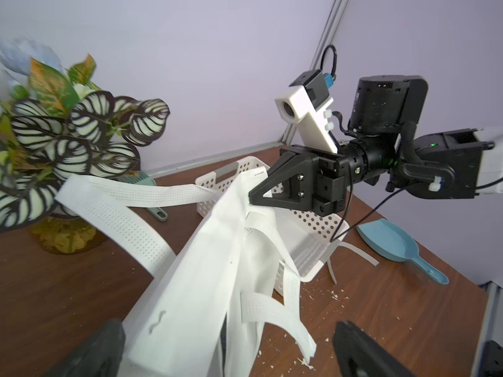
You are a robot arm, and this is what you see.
If I wanted my jaws lined up with the bag at [212, 284], how far would I slide sideways? Give it in cm. Leave out the unit. Positive means right. Answer: -1.0
What's the horizontal offset of the strap at [260, 308] from the tool tip in this view? Give it in cm. Leave out the unit. Count right as positive. Answer: +2.6
How far is the bag at [212, 284] beyond where the jaws currently end, along the gripper axis? Give it in cm. Leave out the unit. Answer: 4.0
